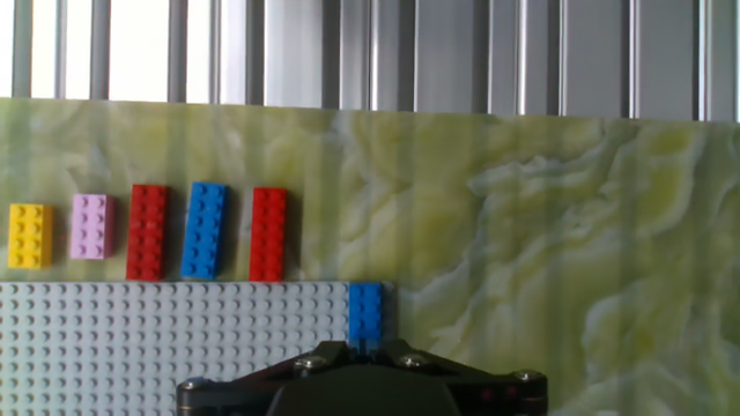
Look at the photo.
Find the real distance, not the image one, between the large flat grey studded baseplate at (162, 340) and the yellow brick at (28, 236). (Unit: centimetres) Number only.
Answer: 8.3
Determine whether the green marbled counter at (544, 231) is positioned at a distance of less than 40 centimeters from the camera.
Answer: yes
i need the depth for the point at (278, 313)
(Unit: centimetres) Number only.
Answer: 27.0
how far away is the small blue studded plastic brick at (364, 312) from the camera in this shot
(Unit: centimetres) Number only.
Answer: 26.4
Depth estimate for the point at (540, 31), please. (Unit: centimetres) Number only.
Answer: 28.0
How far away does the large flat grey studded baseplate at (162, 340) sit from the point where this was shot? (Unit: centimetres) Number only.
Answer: 26.8
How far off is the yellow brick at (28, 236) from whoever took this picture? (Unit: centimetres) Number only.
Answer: 25.8
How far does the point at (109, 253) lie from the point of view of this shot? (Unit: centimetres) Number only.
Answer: 26.7
